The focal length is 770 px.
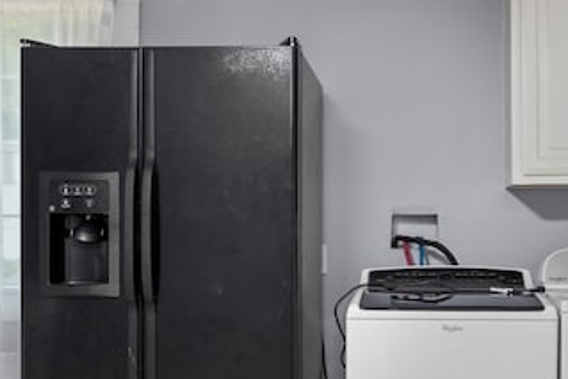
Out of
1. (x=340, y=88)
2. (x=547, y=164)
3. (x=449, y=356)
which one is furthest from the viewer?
(x=340, y=88)

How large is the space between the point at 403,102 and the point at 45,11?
1.55 meters

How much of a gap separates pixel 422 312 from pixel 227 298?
2.07ft

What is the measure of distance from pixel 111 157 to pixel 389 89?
1242mm

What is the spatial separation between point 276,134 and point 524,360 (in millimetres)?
1063

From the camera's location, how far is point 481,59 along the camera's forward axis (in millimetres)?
3209

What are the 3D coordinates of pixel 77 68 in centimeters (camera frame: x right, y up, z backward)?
(-66, 39, -263)

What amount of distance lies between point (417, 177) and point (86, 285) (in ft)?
4.60

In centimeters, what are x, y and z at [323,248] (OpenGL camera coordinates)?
(17, -25, -324)

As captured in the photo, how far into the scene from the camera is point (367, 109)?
129 inches

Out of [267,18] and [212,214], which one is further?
[267,18]

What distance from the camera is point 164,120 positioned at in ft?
8.45

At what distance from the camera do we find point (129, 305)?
256 cm

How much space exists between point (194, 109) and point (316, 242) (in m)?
0.74

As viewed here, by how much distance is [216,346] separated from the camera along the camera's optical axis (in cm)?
251

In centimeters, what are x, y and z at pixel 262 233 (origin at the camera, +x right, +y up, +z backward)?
(-6, -14, -250)

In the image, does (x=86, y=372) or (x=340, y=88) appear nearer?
(x=86, y=372)

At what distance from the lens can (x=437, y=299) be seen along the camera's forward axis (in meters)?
2.50

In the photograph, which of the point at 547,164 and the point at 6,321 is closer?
the point at 547,164

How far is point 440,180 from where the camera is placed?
10.5 ft

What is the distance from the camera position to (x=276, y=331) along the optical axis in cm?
248

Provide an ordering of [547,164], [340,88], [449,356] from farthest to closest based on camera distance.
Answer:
[340,88] → [547,164] → [449,356]

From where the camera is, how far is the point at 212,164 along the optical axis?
2.54 meters
